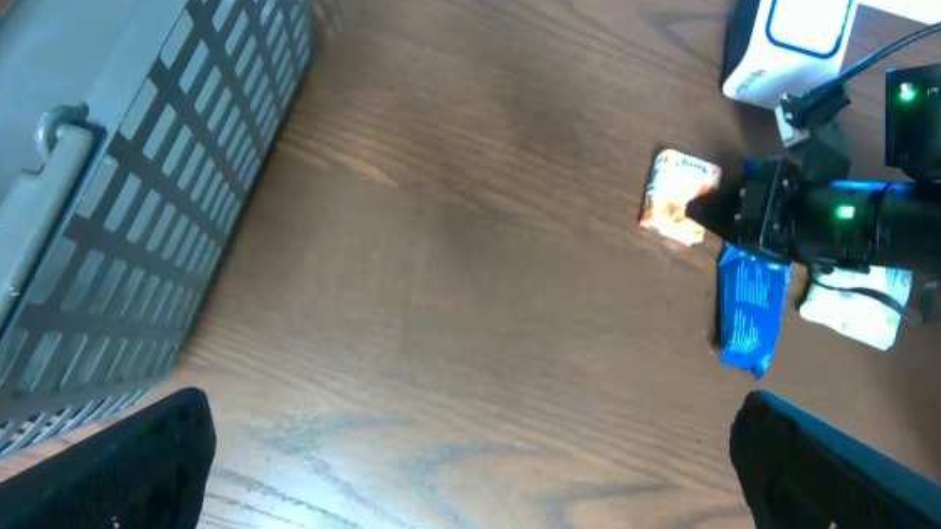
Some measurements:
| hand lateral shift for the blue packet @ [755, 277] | Right by 24.5 cm |
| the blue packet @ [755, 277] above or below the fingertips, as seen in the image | Above |
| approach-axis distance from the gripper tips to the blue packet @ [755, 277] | 32.8 cm |
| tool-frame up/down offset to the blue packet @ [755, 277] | Down by 17.2 cm |
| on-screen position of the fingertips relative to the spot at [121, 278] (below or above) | Below |
